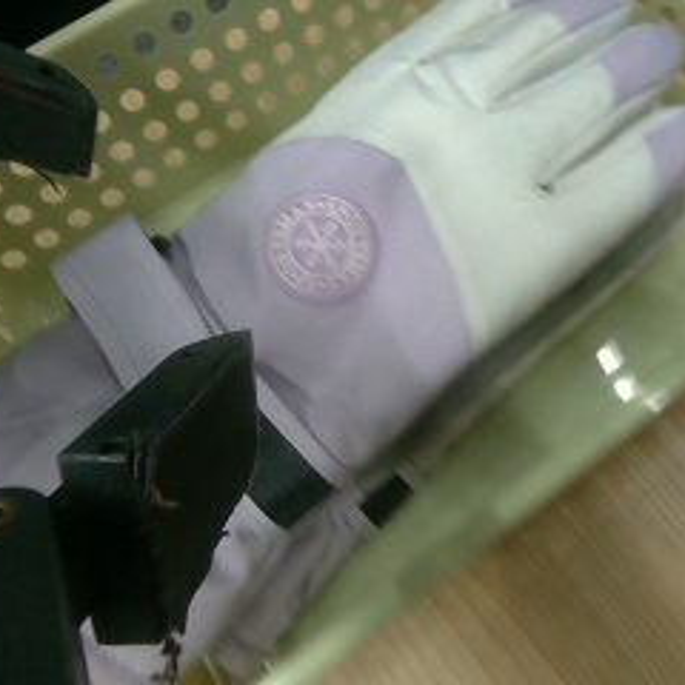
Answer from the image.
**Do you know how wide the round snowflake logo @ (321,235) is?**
2.8 cm

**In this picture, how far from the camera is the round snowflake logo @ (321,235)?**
16.4 cm

